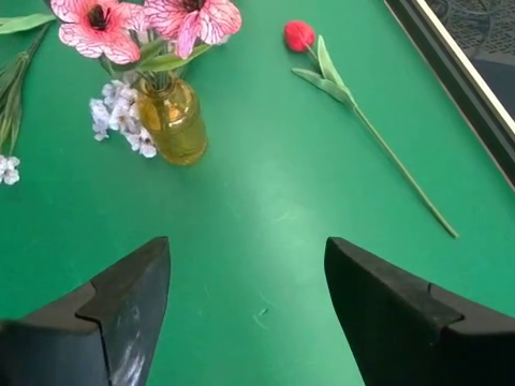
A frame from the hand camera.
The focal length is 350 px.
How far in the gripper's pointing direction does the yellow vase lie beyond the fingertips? roughly 10.0 inches
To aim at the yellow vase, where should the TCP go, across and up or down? left 2.2 inches; up 0.1 inches
